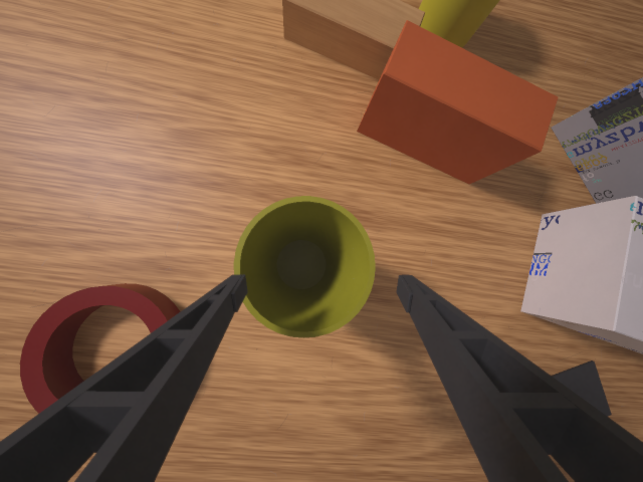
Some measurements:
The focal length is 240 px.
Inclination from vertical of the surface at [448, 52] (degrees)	90
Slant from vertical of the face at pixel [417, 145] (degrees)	0
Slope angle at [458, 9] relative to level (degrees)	90
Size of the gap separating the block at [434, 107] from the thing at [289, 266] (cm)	11.0
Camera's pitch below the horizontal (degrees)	82
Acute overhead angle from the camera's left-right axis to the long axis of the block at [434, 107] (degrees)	23
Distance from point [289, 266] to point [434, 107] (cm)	17.2
